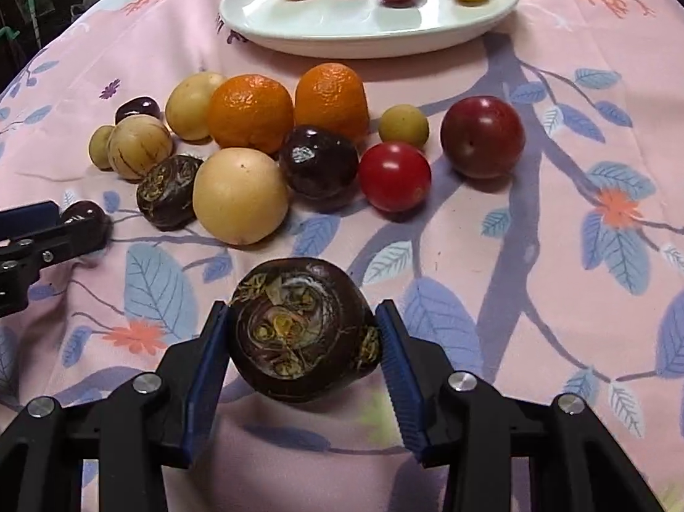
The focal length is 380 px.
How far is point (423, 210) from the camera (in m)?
0.17
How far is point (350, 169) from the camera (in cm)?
16.3
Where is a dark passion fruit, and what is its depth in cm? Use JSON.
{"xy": [306, 336], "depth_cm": 10.1}
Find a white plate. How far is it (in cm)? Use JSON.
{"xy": [327, 24], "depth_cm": 27.8}
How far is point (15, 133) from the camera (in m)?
0.32
